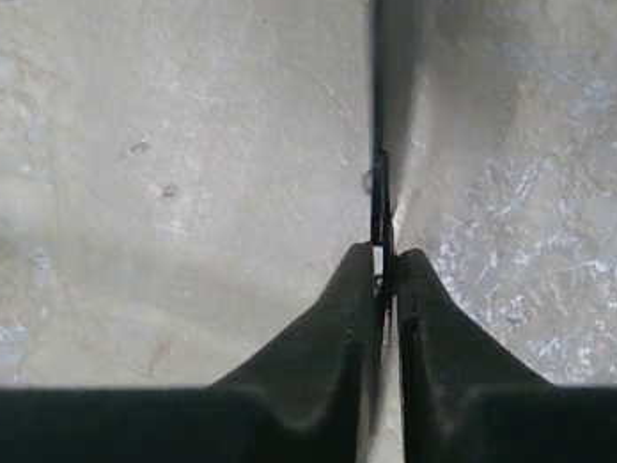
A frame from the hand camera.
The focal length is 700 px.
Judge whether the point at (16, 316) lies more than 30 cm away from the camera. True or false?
false
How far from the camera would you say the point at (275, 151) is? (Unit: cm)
Somewhere near 18.6 cm.
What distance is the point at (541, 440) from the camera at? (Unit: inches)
Close to 1.3 in.
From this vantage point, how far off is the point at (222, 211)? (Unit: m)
Its depth is about 0.199 m.
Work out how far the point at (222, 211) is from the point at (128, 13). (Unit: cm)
I'd say 5.7 cm.
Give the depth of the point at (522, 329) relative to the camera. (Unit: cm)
19.3 cm.
